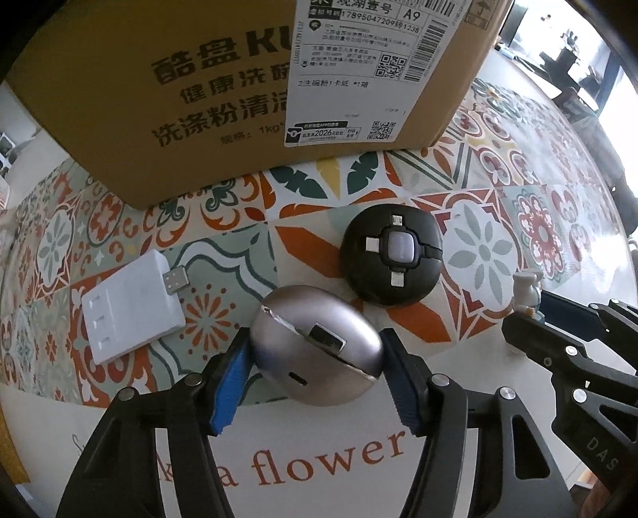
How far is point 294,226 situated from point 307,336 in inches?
2.83

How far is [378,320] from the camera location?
0.422 ft

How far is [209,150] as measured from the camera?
0.374ft

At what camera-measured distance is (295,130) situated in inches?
4.68

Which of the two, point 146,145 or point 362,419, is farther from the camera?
point 362,419

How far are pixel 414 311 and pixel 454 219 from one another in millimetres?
72

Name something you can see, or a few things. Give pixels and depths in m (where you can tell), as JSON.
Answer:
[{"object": "tall cardboard box", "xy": [239, 79], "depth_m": 0.077}, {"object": "white adapter", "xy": [127, 306], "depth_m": 0.109}, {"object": "black round cable hub", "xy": [390, 259]}, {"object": "silver egg-shaped case", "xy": [319, 318], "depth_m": 0.095}, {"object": "figurine", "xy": [525, 290], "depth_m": 0.099}]

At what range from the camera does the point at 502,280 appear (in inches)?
5.36

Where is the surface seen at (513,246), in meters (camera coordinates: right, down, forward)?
(0.152, -0.019, 0.143)

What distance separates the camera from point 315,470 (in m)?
0.105

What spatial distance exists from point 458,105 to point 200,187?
0.589ft

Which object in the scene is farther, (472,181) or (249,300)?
(472,181)

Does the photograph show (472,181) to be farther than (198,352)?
Yes

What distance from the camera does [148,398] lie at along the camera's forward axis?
0.064 metres

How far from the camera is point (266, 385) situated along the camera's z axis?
0.389ft

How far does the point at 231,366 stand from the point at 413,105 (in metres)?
0.163

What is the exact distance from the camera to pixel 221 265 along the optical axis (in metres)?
0.134

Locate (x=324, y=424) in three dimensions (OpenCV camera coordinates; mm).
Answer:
(4, 83, 114)
